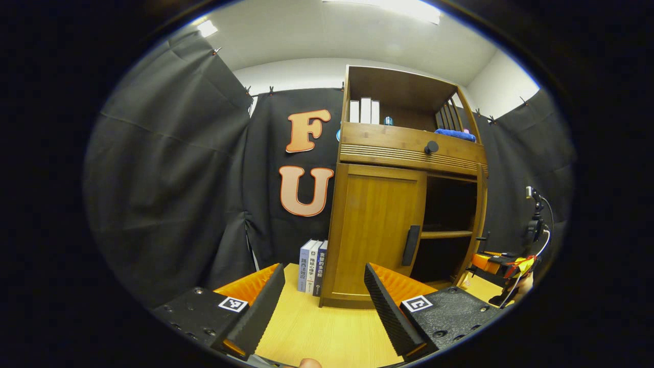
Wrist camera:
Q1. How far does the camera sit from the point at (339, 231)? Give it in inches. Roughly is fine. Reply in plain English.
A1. The point at (339, 231) sits 18 inches from the camera.

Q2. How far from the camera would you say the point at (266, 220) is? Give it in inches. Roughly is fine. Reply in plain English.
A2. The point at (266, 220) sits 39 inches from the camera.

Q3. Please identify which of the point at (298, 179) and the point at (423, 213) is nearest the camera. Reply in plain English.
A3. Of the two, the point at (298, 179) and the point at (423, 213), the one nearest the camera is the point at (423, 213).

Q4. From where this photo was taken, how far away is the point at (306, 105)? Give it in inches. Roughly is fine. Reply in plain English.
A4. The distance from the camera to the point at (306, 105) comes out to 38 inches.

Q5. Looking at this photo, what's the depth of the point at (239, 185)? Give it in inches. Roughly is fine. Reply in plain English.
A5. The range from the camera to the point at (239, 185) is 35 inches.

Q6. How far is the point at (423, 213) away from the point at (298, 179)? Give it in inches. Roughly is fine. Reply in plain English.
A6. In the real scene, the point at (423, 213) and the point at (298, 179) are separated by 27 inches, point to point.

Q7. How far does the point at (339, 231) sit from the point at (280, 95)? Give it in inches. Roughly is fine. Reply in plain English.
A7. The actual distance between the point at (280, 95) and the point at (339, 231) is close to 45 inches.

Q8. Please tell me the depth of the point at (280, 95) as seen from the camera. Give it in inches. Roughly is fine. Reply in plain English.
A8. Along the camera's viewing axis, the point at (280, 95) is 40 inches out.

